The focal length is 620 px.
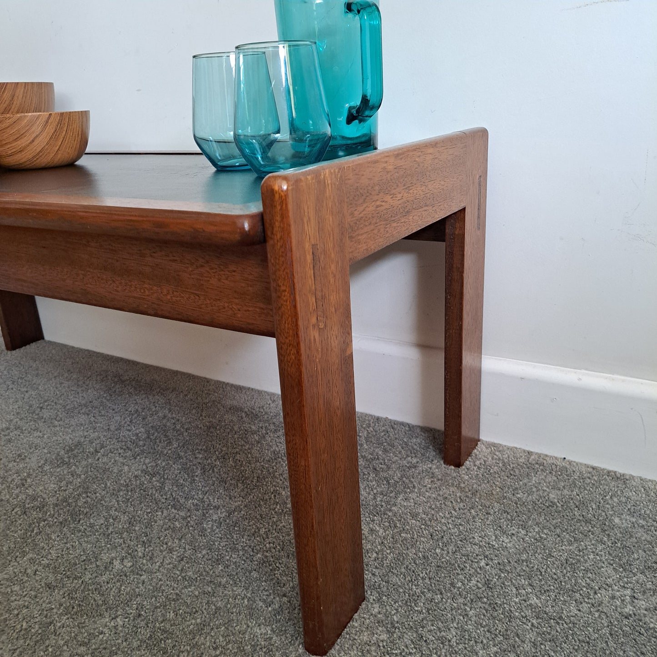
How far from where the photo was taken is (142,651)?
635 millimetres

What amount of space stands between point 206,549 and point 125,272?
38 centimetres

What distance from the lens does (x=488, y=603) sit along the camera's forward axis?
67 centimetres

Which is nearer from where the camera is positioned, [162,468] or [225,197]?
[225,197]

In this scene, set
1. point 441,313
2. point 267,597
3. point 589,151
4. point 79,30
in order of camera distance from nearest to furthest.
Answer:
point 267,597, point 589,151, point 441,313, point 79,30

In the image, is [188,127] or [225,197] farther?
[188,127]

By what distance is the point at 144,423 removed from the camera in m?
1.12

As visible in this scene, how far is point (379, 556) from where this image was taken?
2.47 ft

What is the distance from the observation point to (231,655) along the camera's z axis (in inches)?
24.6

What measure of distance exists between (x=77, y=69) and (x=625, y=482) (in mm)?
1276

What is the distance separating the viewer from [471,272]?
88 centimetres

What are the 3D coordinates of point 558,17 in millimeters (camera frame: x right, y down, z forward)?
(297, -402, 801)

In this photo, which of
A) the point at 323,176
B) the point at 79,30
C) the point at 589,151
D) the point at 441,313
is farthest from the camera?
the point at 79,30

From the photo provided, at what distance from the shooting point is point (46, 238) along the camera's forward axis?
68 centimetres

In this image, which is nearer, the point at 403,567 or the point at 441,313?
the point at 403,567

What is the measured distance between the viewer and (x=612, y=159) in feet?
2.70

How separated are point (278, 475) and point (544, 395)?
42 cm

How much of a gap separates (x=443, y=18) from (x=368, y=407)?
64 centimetres

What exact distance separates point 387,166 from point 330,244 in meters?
0.12

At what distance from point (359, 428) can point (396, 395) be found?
87mm

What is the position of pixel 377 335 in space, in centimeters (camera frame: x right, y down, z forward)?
(9, 1, 110)

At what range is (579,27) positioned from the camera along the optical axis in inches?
31.2

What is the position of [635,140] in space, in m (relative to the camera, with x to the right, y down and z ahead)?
(0.40, -0.24, 0.80)
